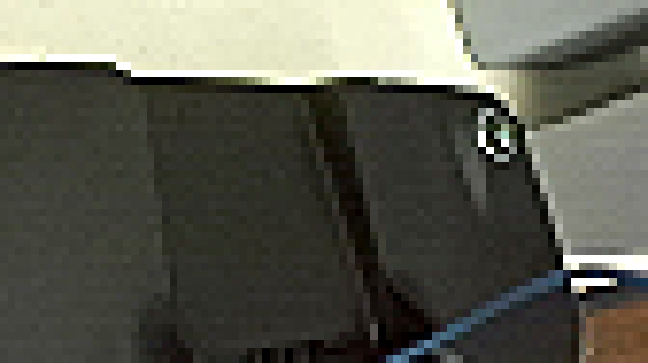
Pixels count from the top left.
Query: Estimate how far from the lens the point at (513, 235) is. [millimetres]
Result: 713
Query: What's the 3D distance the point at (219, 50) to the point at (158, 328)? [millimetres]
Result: 528
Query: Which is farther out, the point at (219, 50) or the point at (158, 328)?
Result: point at (219, 50)
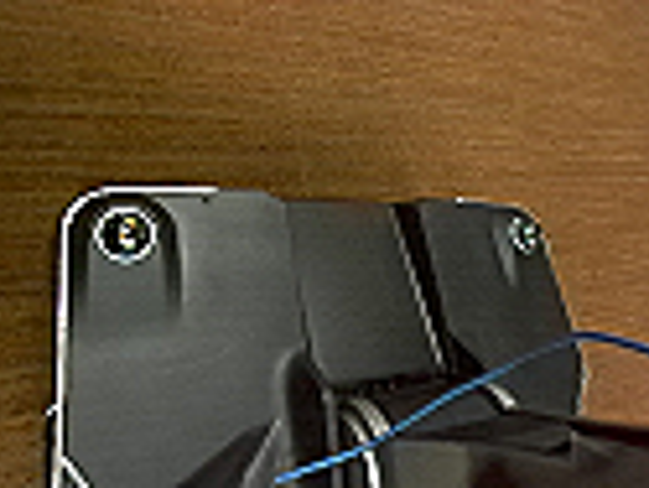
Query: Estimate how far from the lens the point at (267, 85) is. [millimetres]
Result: 891
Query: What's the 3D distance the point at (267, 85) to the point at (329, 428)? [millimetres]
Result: 656
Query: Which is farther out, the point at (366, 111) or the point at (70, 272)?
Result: point at (366, 111)
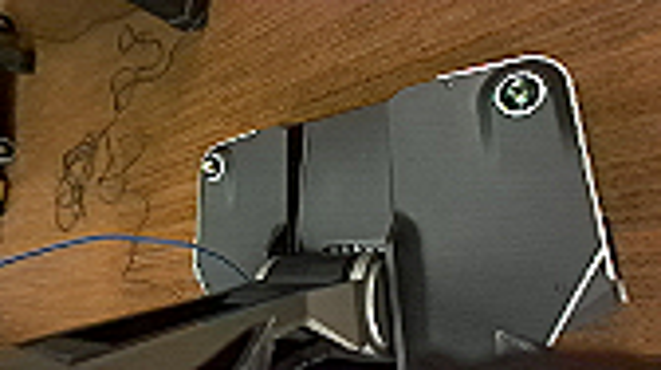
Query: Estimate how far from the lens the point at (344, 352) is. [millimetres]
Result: 415
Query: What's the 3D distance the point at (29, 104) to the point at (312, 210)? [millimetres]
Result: 1446
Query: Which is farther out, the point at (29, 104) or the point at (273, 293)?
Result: point at (29, 104)
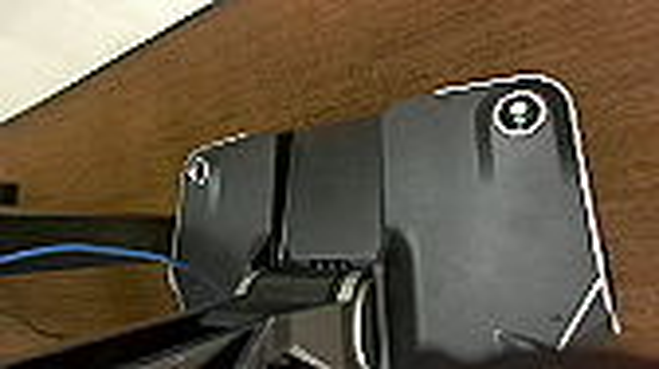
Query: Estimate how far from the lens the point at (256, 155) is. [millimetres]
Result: 625
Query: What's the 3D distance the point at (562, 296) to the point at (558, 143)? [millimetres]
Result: 171
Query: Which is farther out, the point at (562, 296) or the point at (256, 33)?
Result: point at (256, 33)
